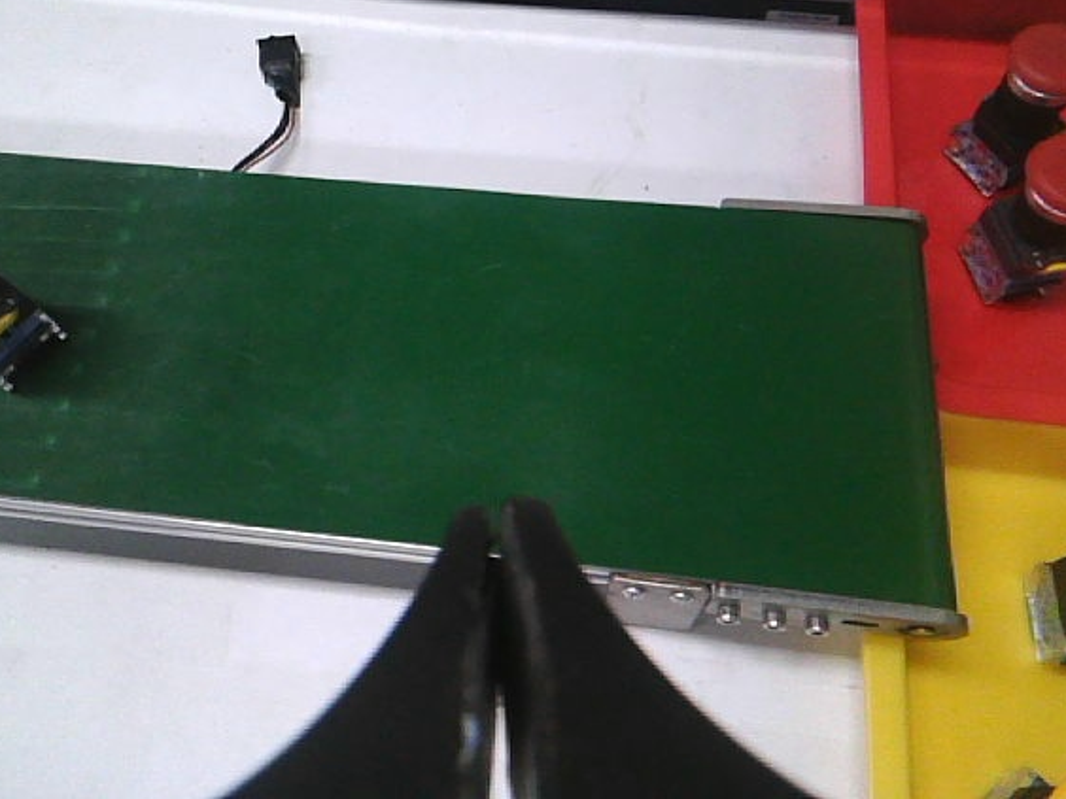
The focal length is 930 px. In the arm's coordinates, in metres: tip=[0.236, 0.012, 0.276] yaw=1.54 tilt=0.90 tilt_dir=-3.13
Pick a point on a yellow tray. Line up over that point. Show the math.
Yellow tray: at (976, 552)
Going straight down, the gripper lands at: (561, 758)
Error right in the image ≈ 0.164 m
Error up in the image ≈ 0.076 m
Image right, in the arm's axes = (cos(yaw), sin(yaw)) = (cos(1.54), sin(1.54)) = (0.031, 1.000)
Image up, in the arm's axes = (-sin(yaw), cos(yaw)) = (-1.000, 0.031)
Move = error right × image right + error up × image up = 0.164 × (0.031, 1.000) + 0.076 × (-1.000, 0.031) = (-0.071, 0.166) m
Goal = tip + move = (0.236, 0.012) + (-0.071, 0.166) = (0.165, 0.178) m
Length of the move = √((-0.071)² + 0.166²) = 0.181 m
Lined up before the move (within 0.02 m)? 0.181 ≥ 0.02, so no
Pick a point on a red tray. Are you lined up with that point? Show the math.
Red tray: at (917, 176)
Going straight down, the gripper lands at: (561, 758)
Error right in the image ≈ 0.183 m
Error up in the image ≈ 0.258 m
Image right, in the arm's axes = (cos(yaw), sin(yaw)) = (cos(1.54), sin(1.54)) = (0.031, 1.000)
Image up, in the arm's axes = (-sin(yaw), cos(yaw)) = (-1.000, 0.031)
Move = error right × image right + error up × image up = 0.183 × (0.031, 1.000) + 0.258 × (-1.000, 0.031) = (-0.252, 0.191) m
Goal = tip + move = (0.236, 0.012) + (-0.252, 0.191) = (-0.016, 0.203) m
Length of the move = √((-0.252)² + 0.191²) = 0.316 m
Lined up (within 0.02 m)? 0.316 ≥ 0.02, so no
